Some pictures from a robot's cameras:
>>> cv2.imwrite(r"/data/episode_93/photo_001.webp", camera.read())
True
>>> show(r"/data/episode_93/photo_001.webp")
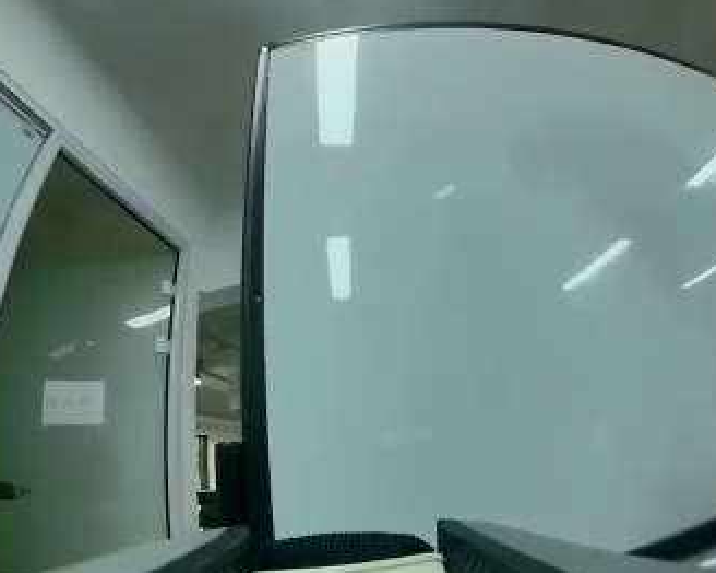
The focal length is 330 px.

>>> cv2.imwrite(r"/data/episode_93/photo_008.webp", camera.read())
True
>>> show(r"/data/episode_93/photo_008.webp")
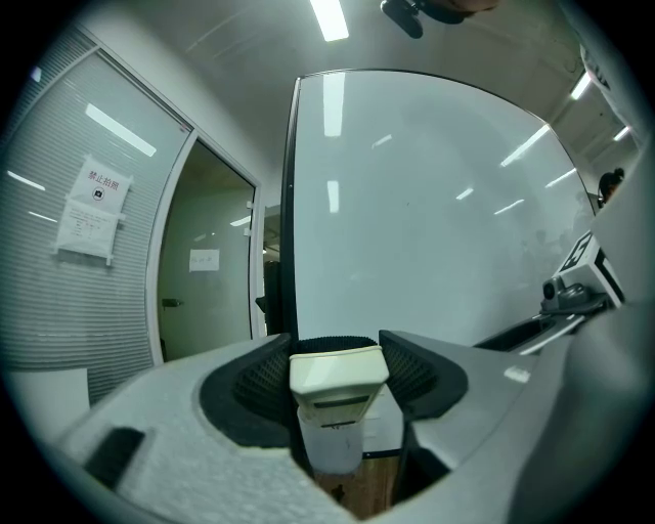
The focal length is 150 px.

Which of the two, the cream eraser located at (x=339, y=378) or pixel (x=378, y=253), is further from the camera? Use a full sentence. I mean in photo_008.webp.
Seen from the camera, of the cream eraser located at (x=339, y=378) and pixel (x=378, y=253) the further one is pixel (x=378, y=253).
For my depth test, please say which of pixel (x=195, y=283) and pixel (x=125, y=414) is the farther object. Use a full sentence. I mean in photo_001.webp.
Of pixel (x=195, y=283) and pixel (x=125, y=414), the more distant from the viewpoint is pixel (x=195, y=283).
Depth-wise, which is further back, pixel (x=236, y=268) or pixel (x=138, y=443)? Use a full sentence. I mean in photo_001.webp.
Seen from the camera, of pixel (x=236, y=268) and pixel (x=138, y=443) the further one is pixel (x=236, y=268).
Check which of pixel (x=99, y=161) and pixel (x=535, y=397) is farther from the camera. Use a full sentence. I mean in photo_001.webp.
Ranking pixel (x=99, y=161) and pixel (x=535, y=397) by depth, the farther comes out as pixel (x=99, y=161).
